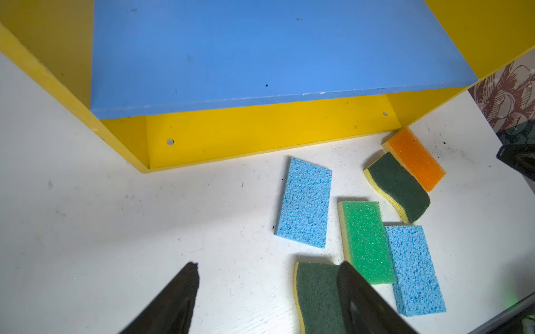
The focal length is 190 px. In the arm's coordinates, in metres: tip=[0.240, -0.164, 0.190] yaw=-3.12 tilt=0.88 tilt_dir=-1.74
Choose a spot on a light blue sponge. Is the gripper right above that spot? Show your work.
Light blue sponge: pixel (301, 226)
Where the gripper would land: (234, 256)
Gap right in the picture ≈ 0.097 m
Gap up in the picture ≈ 0.036 m
Picture right, in the arm's axes = (cos(yaw), sin(yaw)) = (cos(-3.12), sin(-3.12)) = (-1.000, -0.022)
Picture up, in the arm's axes = (-sin(yaw), cos(yaw)) = (0.022, -1.000)
Move = gap right × picture right + gap up × picture up = 0.097 × (-1.000, -0.022) + 0.036 × (0.022, -1.000) = (-0.096, -0.038) m
Target = tip + move = (0.240, -0.164) + (-0.096, -0.038) = (0.144, -0.202) m
Distance to move = √((-0.096)² + (-0.038)²) = 0.103 m
Lined up (within 0.02 m)? 0.103 ≥ 0.02, so no
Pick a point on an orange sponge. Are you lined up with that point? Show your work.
Orange sponge: pixel (404, 145)
Where the gripper would land: (234, 256)
Gap right in the picture ≈ 0.327 m
Gap up in the picture ≈ 0.183 m
Picture right, in the arm's axes = (cos(yaw), sin(yaw)) = (cos(-3.12), sin(-3.12)) = (-1.000, -0.022)
Picture up, in the arm's axes = (-sin(yaw), cos(yaw)) = (0.022, -1.000)
Move = gap right × picture right + gap up × picture up = 0.327 × (-1.000, -0.022) + 0.183 × (0.022, -1.000) = (-0.323, -0.190) m
Target = tip + move = (0.240, -0.164) + (-0.323, -0.190) = (-0.083, -0.354) m
Distance to move = √((-0.323)² + (-0.190)²) = 0.375 m
Lined up (within 0.02 m)? 0.375 ≥ 0.02, so no
